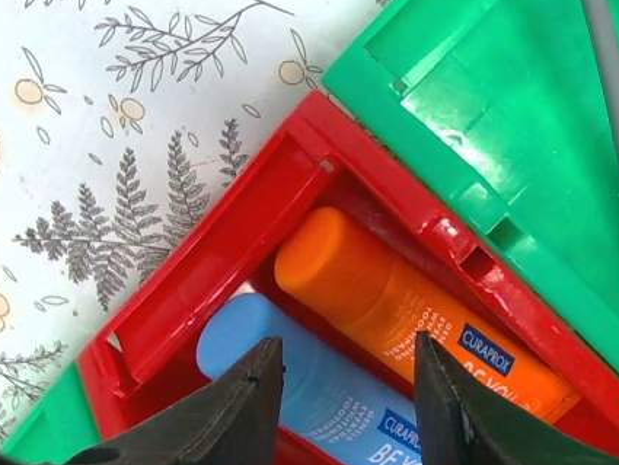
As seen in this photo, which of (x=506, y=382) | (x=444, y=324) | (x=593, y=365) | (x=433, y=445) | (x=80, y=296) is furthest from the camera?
(x=80, y=296)

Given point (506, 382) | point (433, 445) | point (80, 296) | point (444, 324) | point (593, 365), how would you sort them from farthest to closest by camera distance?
point (80, 296) → point (506, 382) → point (444, 324) → point (593, 365) → point (433, 445)

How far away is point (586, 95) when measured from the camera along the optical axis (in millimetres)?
202

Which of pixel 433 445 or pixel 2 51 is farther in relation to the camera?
pixel 2 51

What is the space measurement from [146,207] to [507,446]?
16.6 cm

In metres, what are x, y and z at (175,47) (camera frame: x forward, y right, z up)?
(0.200, -0.044, 0.062)

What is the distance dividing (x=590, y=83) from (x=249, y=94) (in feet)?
0.398

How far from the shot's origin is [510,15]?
196 mm

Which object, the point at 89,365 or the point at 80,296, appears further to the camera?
the point at 80,296

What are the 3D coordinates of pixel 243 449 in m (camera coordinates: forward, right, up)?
(0.096, -0.011, -0.037)

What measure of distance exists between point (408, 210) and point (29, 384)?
17.4cm

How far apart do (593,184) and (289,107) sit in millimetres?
117

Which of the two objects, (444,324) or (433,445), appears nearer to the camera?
(433,445)

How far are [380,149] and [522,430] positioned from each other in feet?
0.282

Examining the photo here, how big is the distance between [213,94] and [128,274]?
74 millimetres

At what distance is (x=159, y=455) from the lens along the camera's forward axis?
0.075 metres

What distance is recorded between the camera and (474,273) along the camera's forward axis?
0.138 meters

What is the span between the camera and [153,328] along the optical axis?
0.581 ft

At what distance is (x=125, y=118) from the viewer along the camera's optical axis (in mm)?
205

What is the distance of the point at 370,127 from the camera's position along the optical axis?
0.505 ft

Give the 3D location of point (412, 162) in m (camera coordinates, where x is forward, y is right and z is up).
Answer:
(0.142, 0.026, 0.017)

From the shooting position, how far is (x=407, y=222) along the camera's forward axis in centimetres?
13.8

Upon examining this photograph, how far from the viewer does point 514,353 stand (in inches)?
7.74
